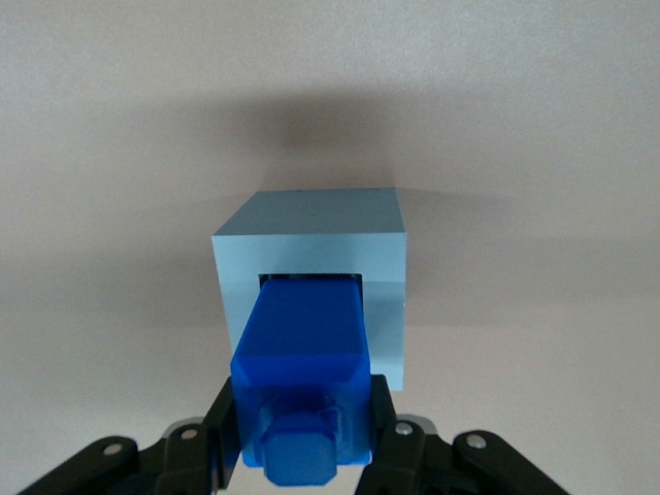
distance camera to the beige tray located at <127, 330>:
not visible
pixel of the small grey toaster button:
not in frame
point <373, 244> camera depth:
17.6 cm
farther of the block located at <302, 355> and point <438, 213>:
point <438, 213>
